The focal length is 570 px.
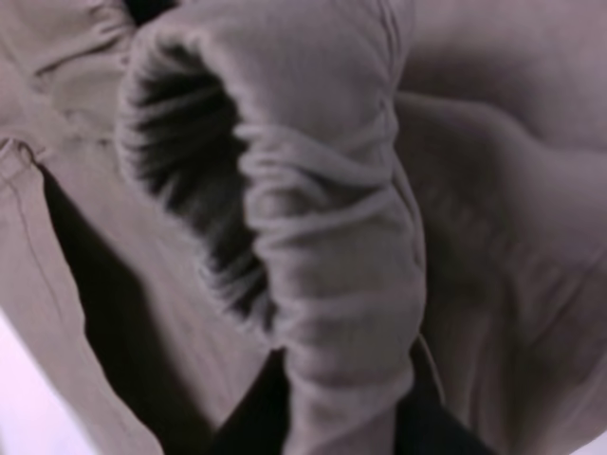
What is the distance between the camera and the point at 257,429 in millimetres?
85

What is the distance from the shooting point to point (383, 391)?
0.093 m

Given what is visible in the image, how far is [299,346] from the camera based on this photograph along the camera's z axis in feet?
0.292

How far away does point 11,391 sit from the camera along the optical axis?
0.910 feet

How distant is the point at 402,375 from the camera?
9.7 cm

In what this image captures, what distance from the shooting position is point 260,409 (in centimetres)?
9.0

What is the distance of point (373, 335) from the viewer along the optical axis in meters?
0.094

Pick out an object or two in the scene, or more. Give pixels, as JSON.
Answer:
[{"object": "elastic waistband", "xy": [322, 218]}]

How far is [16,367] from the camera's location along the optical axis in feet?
0.903
